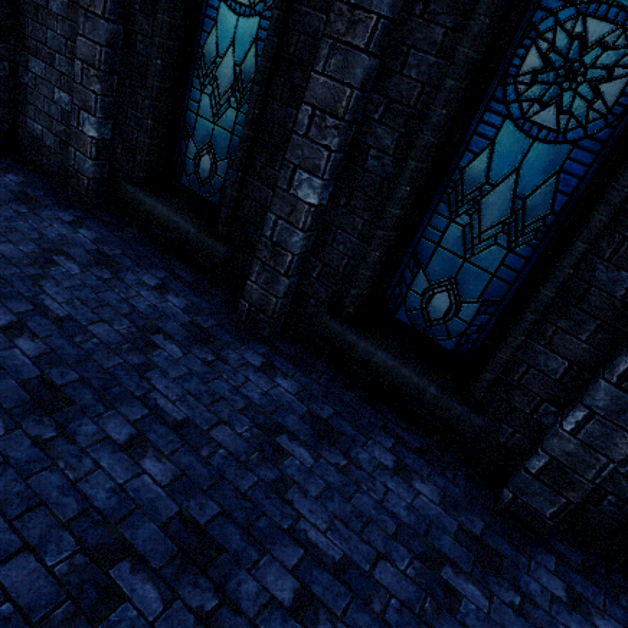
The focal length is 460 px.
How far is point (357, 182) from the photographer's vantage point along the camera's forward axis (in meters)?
4.05

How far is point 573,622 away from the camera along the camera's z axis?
3160 millimetres

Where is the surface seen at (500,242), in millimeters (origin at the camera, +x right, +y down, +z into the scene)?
(1509, -573, 3789)

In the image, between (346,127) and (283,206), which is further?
(283,206)

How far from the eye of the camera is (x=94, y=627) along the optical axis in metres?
2.18

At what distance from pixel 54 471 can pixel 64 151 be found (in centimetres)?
454

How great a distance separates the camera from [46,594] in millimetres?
2226

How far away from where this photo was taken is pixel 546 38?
3297 millimetres

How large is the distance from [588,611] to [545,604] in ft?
1.21

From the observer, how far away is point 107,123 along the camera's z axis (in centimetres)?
539

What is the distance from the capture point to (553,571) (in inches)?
137

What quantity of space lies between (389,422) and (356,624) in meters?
1.90

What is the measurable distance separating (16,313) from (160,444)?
1774 millimetres

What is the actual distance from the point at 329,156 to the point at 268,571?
3.08 m

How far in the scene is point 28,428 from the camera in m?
2.95

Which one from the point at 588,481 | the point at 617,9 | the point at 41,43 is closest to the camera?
the point at 617,9

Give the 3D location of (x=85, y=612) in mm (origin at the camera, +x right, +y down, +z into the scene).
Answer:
(-1133, 1482, 2219)

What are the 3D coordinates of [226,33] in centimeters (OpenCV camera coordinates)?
(-87, -277, 464)

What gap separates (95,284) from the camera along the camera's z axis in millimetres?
4513

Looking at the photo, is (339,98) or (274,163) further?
(274,163)

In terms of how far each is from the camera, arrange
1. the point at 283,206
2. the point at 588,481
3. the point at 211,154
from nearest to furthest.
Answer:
the point at 588,481, the point at 283,206, the point at 211,154

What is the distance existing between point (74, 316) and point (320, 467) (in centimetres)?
250

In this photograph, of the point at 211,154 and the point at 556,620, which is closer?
the point at 556,620
